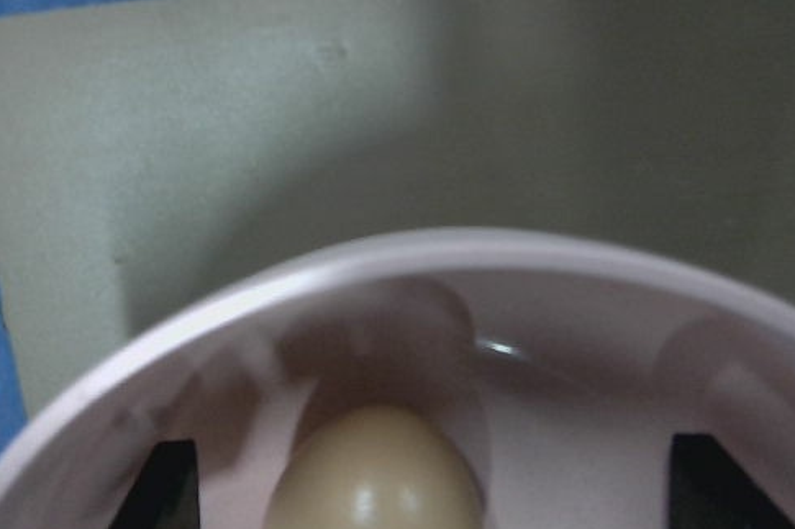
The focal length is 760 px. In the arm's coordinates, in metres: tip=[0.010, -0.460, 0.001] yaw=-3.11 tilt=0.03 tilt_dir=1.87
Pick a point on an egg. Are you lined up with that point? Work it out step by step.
Egg: pixel (374, 493)
Spot straight below the gripper: (427, 458)
Gap right in the image ≈ -0.012 m
Gap up in the image ≈ 0.008 m (measured in the arm's xy plane; from this camera angle, the point appears below the landing spot)
Image right, in the arm's axes = (cos(yaw), sin(yaw)) = (cos(-3.11), sin(-3.11)) = (-1.000, -0.032)
Image up, in the arm's axes = (-sin(yaw), cos(yaw)) = (0.032, -1.000)
Move = gap right × image right + gap up × image up = -0.012 × (-1.000, -0.032) + 0.008 × (0.032, -1.000) = (0.012, -0.008) m
New position = tip + move = (0.010, -0.460) + (0.012, -0.008) = (0.022, -0.468) m
Distance to move = √(0.012² + (-0.008)²) = 0.014 m
Lined up (within 0.02 m)? 0.014 < 0.02, so yes
